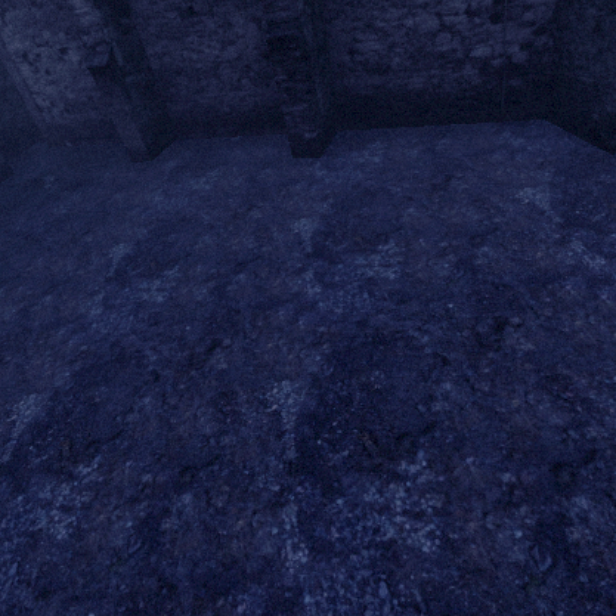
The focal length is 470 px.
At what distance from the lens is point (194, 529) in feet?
13.9

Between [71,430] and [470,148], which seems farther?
[470,148]

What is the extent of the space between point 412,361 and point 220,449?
2.23 meters

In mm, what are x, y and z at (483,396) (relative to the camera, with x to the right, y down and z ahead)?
(1666, 845, 4788)

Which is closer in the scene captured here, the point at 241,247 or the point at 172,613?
the point at 172,613

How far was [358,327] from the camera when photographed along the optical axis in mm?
5741

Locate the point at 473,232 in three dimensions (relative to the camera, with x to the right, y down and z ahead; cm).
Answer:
(222, -104, 668)

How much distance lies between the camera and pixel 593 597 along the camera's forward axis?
11.5ft

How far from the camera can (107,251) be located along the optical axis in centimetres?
813

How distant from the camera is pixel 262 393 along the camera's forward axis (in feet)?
17.2

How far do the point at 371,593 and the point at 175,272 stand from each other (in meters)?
5.17

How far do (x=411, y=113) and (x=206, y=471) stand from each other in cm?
775

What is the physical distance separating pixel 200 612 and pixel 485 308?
4187mm

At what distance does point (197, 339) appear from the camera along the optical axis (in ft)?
19.9

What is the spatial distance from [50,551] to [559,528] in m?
4.36

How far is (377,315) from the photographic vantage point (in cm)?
583

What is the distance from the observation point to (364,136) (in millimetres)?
9590

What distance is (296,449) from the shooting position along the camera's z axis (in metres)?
4.67

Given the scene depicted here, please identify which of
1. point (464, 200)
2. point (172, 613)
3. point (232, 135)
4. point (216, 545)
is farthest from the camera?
point (232, 135)

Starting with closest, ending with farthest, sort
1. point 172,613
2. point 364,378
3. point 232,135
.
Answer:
point 172,613
point 364,378
point 232,135

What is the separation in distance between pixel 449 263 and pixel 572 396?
2242 millimetres

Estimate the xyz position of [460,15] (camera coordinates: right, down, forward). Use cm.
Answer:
(247, -485, 794)

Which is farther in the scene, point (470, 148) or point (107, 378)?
point (470, 148)
